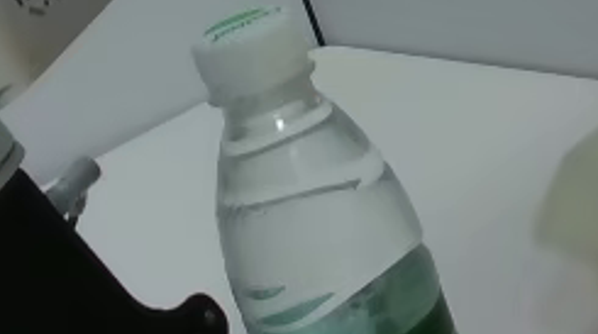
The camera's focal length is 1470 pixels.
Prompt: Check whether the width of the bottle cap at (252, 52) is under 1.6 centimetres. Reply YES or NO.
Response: NO

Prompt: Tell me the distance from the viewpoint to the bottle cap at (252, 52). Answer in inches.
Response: About 16.5 inches from the camera.

